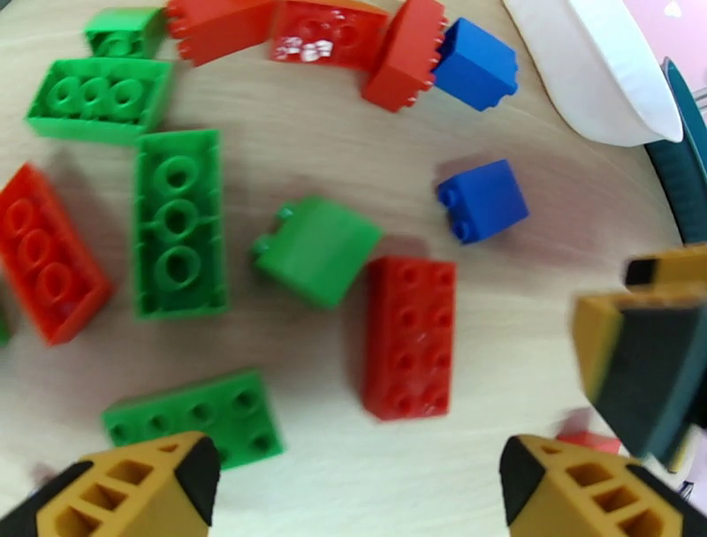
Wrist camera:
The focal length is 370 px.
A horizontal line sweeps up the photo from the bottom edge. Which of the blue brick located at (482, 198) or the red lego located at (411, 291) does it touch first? The red lego.
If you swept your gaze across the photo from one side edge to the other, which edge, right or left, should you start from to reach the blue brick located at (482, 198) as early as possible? Right.
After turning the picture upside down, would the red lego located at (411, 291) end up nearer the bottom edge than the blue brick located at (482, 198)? No.
